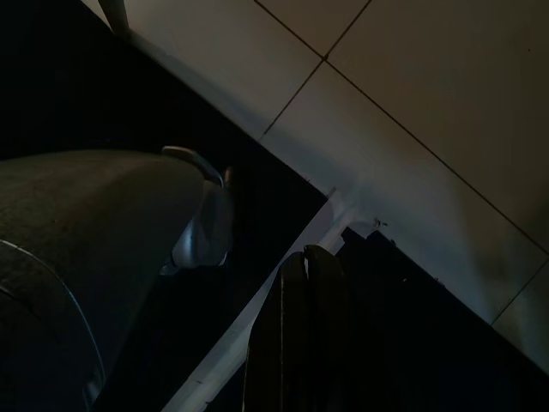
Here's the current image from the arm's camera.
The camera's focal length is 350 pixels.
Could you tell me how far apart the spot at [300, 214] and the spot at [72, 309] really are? 21.2 in
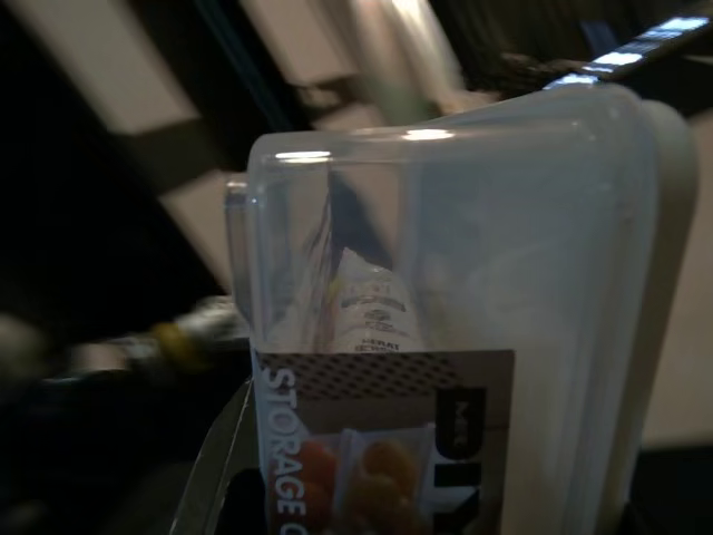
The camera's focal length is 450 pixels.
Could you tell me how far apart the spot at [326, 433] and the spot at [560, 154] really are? 2.4 in
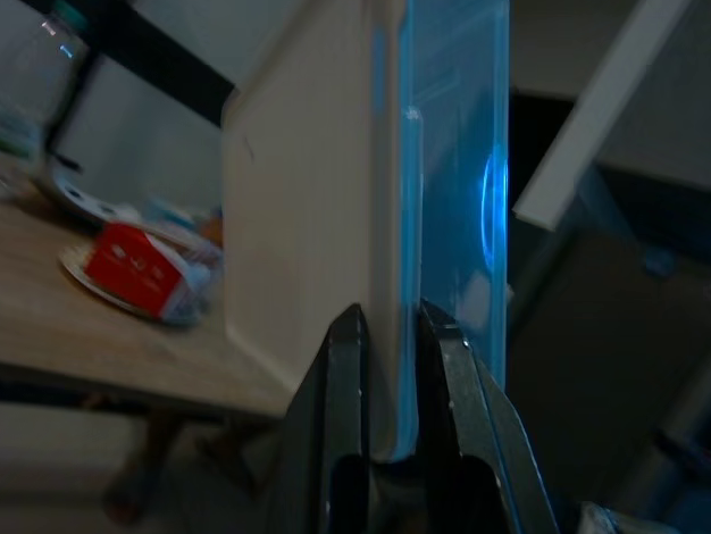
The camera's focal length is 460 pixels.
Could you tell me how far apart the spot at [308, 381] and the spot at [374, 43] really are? 3.0 in
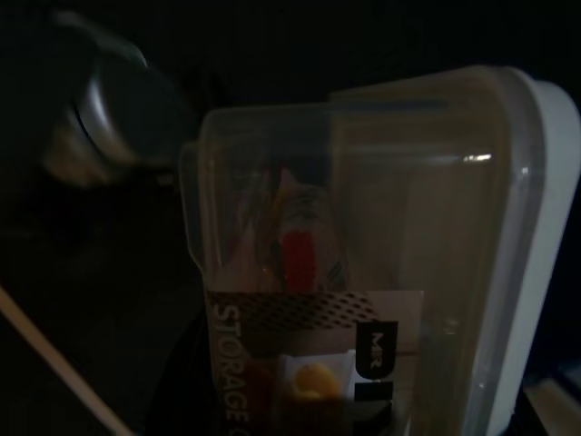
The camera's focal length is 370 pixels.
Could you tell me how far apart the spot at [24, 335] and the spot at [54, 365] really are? 3.6 in
